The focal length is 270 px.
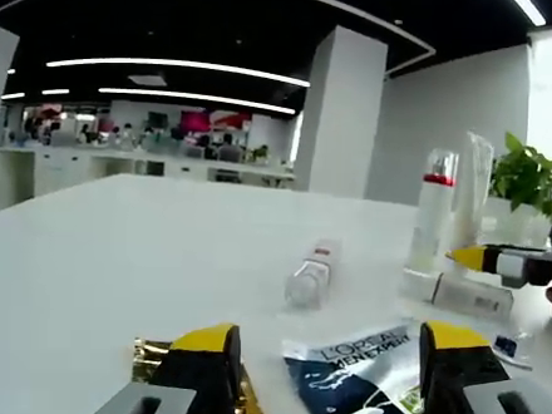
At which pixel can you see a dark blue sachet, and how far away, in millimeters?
(361,390), 112 millimeters

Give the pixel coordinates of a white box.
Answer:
(462, 292)

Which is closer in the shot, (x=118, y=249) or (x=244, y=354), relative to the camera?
(x=244, y=354)

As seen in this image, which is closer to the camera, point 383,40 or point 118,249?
point 118,249

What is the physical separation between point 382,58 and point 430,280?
126.79 inches

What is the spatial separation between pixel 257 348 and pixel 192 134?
4969 millimetres

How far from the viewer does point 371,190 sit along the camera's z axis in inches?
156.16

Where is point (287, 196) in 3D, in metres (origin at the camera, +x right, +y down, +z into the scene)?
(0.039, -0.035, 0.887)

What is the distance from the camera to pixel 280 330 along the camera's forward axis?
173mm

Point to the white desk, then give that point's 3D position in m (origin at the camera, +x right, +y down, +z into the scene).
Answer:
[98, 265], at (-0.177, 0.055, 0.215)

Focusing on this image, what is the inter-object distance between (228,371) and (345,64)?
3096mm

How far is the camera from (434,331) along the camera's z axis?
8.2 centimetres

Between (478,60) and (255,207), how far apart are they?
3.022 meters

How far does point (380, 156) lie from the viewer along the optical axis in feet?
12.451

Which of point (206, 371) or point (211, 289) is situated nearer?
point (206, 371)

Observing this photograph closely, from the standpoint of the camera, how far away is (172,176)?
2.233 metres

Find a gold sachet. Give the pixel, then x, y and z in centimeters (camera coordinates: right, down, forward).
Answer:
(148, 355), at (-7.6, 8.2, 12.1)

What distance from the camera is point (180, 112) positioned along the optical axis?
493.4 cm

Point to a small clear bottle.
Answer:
[311, 275]

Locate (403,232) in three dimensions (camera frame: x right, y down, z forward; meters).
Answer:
(0.281, 0.059, 0.541)

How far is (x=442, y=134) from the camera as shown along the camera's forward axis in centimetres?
256.6

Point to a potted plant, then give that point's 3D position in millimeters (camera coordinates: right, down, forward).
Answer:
(526, 180), at (793, -89, 569)

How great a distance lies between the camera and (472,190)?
0.810 ft
